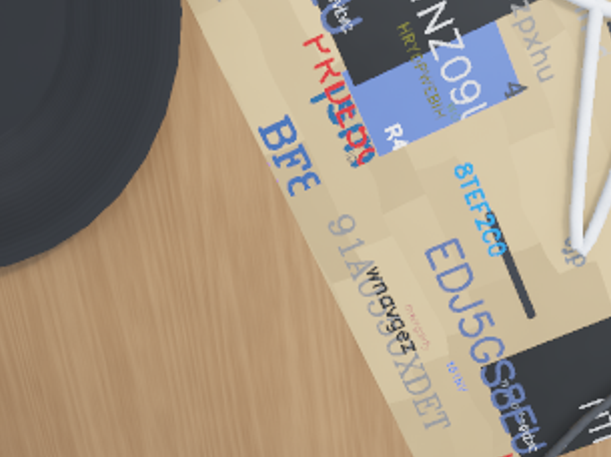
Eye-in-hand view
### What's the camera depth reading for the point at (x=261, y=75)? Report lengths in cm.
38.1

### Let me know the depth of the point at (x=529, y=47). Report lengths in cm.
37.0

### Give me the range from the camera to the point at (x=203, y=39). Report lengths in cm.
38.0

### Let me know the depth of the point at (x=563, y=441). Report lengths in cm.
41.2

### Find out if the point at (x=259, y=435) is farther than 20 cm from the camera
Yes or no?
Yes.

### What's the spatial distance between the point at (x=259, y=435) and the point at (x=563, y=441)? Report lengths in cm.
13.7

